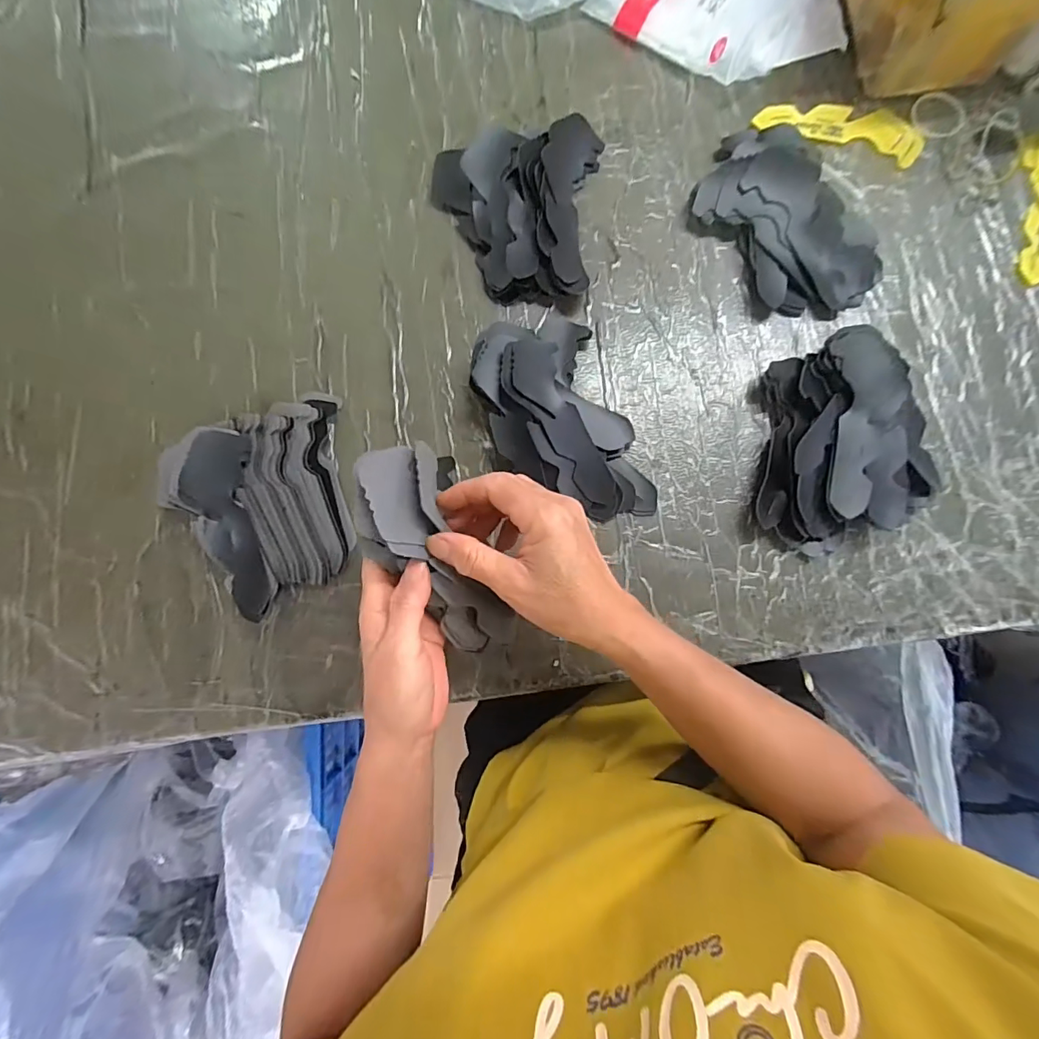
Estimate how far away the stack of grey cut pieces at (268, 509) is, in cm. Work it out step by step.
Opposite edges: (258, 414), (258, 623)
Physical size ≈ 16.9 cm
Size in pixels = 623 − 414 = 209 px
Focal length ≈ 480 px
Depth = focal length × physical size / size in pixels = 480 × 16.9 / 209 = 38.8 cm
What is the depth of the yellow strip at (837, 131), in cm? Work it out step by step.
Opposite edges: (765, 107), (922, 151)
Physical size ≈ 14.9 cm
Size in pixels = √((922 − 765)² + (151 − 107)²) = 163 px
Depth = focal length × physical size / size in pixels = 480 × 14.9 / 163 = 43.9 cm
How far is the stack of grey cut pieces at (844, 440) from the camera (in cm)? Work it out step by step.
Opposite edges: (831, 335), (830, 550)
Physical size ≈ 17.3 cm
Size in pixels = √((831 − 830)² + (550 − 335)²) = 215 px
Depth = focal length × physical size / size in pixels = 480 × 17.3 / 215 = 38.6 cm
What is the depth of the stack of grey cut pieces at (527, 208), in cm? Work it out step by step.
Opposite edges: (567, 115), (565, 303)
Physical size ≈ 16.7 cm
Size in pixels = √((567 − 565)² + (303 − 115)²) = 188 px
Depth = focal length × physical size / size in pixels = 480 × 16.7 / 188 = 42.6 cm
